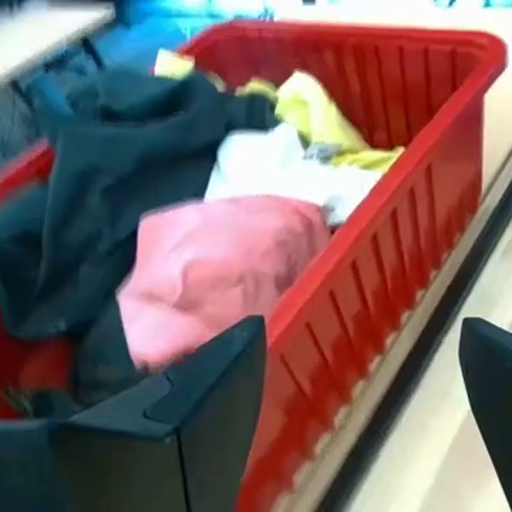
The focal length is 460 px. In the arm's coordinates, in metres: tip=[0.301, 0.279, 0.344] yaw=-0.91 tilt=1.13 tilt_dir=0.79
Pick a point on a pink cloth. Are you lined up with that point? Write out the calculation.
Pink cloth: at (221, 270)
Going straight down, the gripper lands: below the image
Gap right in the image ≈ -0.157 m
Gap up in the image ≈ 0.221 m
Image right, in the arm's axes = (cos(yaw), sin(yaw)) = (cos(-0.91), sin(-0.91)) = (0.614, -0.790)
Image up, in the arm's axes = (-sin(yaw), cos(yaw)) = (0.790, 0.614)
Move = gap right · image right + gap up · image up = -0.157 · (0.614, -0.790) + 0.221 · (0.790, 0.614) = (0.078, 0.260) m
New position = tip + move = (0.301, 0.279) + (0.078, 0.260) = (0.379, 0.539) m
Distance to move = √(0.078² + 0.260²) = 0.271 m
Lined up (within 0.02 m)? 0.271 ≥ 0.02, so no
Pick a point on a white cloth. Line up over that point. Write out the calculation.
White cloth: at (270, 164)
Going straight down, the gripper lands: below the image
Gap right in the image ≈ -0.126 m
Gap up in the image ≈ 0.388 m
Image right, in the arm's axes = (cos(yaw), sin(yaw)) = (cos(-0.91), sin(-0.91)) = (0.614, -0.790)
Image up, in the arm's axes = (-sin(yaw), cos(yaw)) = (0.790, 0.614)
Move = gap right · image right + gap up · image up = -0.126 · (0.614, -0.790) + 0.388 · (0.790, 0.614) = (0.229, 0.338) m
New position = tip + move = (0.301, 0.279) + (0.229, 0.338) = (0.530, 0.617) m
Distance to move = √(0.229² + 0.338²) = 0.408 m
Lined up before the move (within 0.02 m)? 0.408 ≥ 0.02, so no
